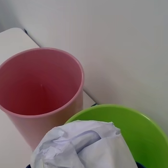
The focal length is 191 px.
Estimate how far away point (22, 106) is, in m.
0.437
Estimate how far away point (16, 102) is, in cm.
41.0
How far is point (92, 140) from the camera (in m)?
0.112
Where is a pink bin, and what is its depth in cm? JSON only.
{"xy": [36, 88], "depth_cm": 45.2}
